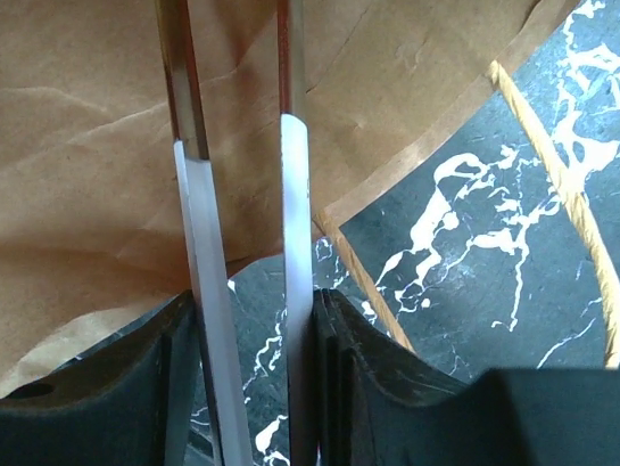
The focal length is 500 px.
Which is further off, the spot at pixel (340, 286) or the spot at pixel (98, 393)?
spot at pixel (340, 286)
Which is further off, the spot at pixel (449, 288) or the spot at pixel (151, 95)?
spot at pixel (449, 288)
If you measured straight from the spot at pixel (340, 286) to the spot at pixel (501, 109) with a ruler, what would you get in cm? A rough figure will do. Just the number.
11
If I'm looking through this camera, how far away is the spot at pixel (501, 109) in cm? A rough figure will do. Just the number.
21
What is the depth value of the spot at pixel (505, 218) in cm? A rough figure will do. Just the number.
23
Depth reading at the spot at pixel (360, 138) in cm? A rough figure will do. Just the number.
22
